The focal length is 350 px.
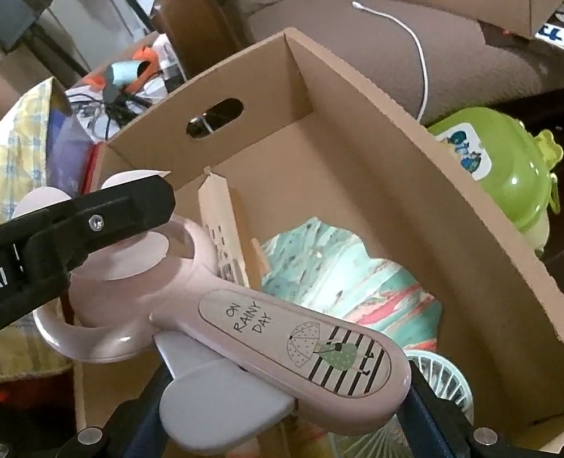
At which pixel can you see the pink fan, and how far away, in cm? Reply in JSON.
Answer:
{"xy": [284, 351], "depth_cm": 9.3}

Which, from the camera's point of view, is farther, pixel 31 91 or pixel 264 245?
pixel 31 91

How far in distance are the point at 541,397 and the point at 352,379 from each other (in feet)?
0.382

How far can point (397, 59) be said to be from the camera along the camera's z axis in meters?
0.400

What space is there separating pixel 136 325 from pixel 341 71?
21.1 cm

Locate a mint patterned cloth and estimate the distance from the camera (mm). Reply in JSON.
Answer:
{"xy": [352, 284], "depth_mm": 248}

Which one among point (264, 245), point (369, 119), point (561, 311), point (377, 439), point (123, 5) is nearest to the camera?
point (561, 311)

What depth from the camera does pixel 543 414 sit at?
0.118 meters

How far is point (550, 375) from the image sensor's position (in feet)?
0.345

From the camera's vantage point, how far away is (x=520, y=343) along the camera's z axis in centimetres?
13.0

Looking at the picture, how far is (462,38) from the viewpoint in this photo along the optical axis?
1.248 feet

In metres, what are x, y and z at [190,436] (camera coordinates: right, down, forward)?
(-0.023, 0.051, 0.074)

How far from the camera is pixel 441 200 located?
0.547ft

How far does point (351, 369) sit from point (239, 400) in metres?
0.031

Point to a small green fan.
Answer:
[398,439]

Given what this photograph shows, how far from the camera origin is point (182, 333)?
105mm

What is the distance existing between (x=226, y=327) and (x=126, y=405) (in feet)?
0.124

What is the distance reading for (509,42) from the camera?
36.2 cm

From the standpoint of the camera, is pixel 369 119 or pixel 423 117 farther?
pixel 423 117

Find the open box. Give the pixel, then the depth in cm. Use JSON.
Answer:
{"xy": [482, 216], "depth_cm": 13.1}

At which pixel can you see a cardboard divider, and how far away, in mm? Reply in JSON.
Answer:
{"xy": [228, 233], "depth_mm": 292}

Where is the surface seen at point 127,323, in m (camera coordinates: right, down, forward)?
(-0.054, 0.031, 0.109)
